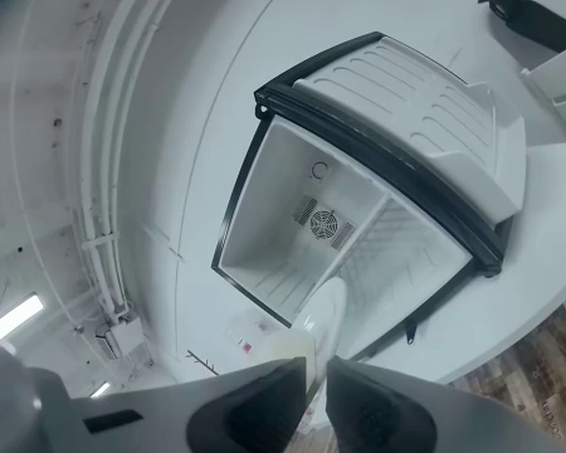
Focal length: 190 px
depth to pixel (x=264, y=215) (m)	0.518
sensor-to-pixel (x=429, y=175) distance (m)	0.204
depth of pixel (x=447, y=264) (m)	0.254
